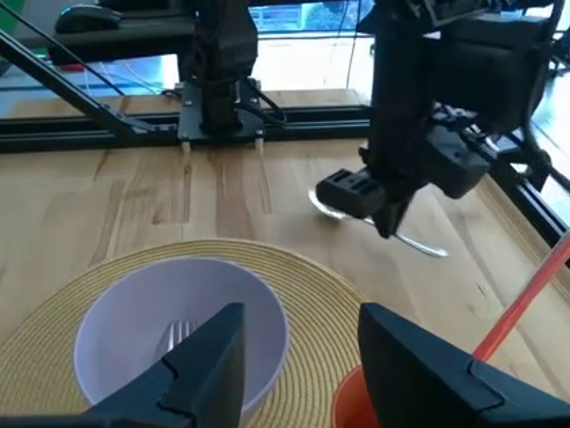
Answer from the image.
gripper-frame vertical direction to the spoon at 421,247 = down
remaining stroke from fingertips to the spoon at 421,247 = 14 in
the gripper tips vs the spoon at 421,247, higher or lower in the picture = lower
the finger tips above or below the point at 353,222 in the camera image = below
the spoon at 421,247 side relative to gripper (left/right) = right
